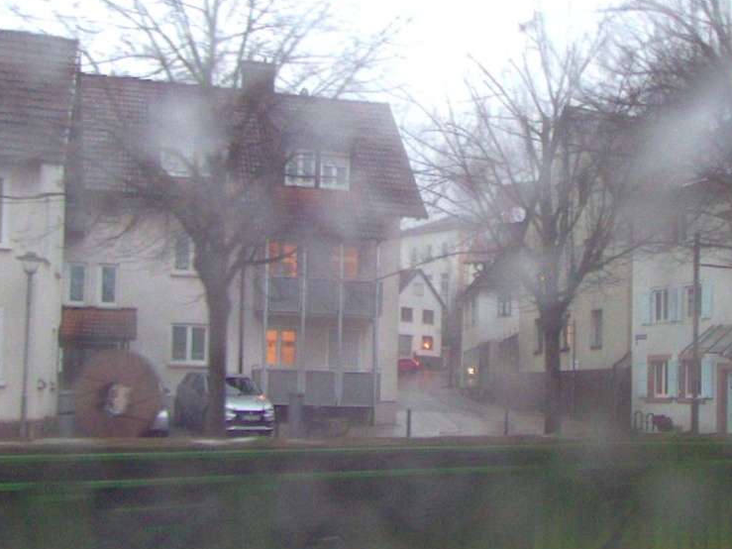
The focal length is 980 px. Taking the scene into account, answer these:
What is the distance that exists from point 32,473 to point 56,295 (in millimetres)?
24539

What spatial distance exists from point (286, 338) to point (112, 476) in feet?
87.4

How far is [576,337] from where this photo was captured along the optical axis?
38646 millimetres

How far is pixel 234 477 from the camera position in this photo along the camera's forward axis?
4905mm

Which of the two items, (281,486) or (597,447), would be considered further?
(597,447)

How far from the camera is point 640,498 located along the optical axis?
6.34m

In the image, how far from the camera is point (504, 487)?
19.2 feet

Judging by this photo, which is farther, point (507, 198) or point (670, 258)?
point (670, 258)

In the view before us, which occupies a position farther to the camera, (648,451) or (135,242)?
(135,242)

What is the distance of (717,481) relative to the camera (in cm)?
671

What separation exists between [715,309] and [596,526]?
24002mm

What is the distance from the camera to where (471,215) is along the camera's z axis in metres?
16.3

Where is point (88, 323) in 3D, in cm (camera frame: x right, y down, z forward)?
(-793, 136, 2787)

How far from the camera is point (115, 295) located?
29.8 metres

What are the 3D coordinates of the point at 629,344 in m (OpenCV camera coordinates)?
(8.69, 2.23, 32.11)

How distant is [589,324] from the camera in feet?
125

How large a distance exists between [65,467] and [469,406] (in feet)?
8.37

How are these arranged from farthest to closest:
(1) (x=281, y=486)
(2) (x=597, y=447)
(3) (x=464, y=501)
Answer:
(2) (x=597, y=447)
(3) (x=464, y=501)
(1) (x=281, y=486)

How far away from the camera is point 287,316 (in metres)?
31.1

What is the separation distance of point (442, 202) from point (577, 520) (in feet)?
35.8

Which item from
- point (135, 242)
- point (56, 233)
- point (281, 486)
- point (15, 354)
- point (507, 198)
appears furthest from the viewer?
point (135, 242)

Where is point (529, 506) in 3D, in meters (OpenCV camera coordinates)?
(1.00, 1.36, 5.86)

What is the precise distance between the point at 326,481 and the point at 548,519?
1474mm
